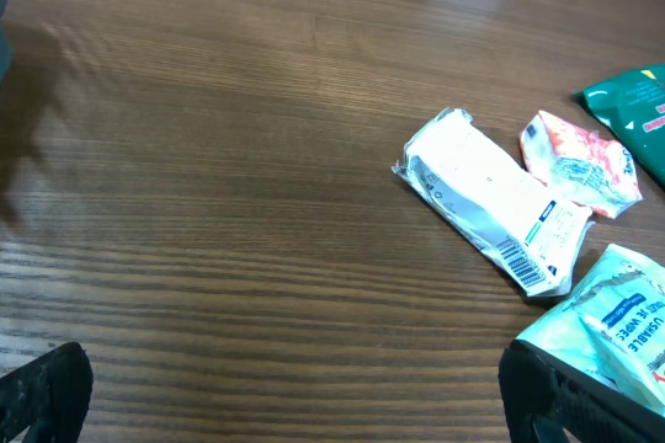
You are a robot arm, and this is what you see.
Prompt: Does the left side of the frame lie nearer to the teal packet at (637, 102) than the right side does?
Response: no

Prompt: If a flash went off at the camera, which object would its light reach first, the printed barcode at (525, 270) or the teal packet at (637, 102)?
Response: the printed barcode

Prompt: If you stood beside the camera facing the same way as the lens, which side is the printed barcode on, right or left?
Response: right

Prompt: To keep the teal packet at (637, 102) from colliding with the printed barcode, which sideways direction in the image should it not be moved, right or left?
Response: left

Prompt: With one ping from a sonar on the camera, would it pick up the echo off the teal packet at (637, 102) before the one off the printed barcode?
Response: no

